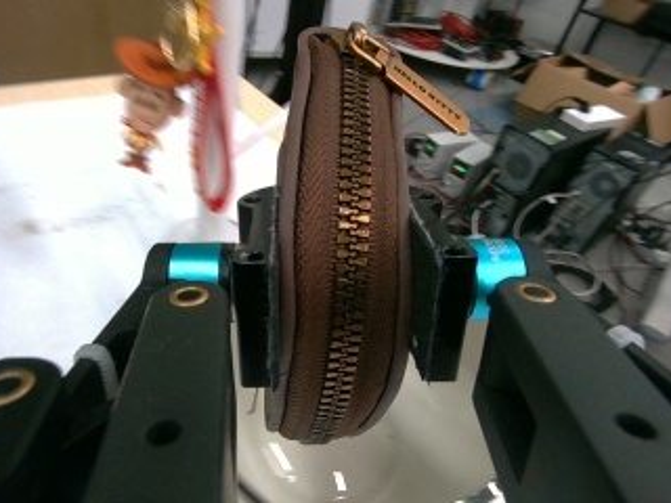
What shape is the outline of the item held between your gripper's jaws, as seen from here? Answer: A tall, narrow rounded oblong
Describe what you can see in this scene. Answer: My black gripper with shiny blue parts is holding a brown pouch with a metal zipper down its middle. To the left is a white surface with a small cowboy-figure charm and a red strap hanging in front of it. The blurry background on the right is a cluttered room with cardboard boxes, dark electronic equipment and cables.
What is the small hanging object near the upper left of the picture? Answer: It is a small figure charm wearing an orange-brown cowboy hat.
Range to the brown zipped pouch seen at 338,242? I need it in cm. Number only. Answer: 9.5
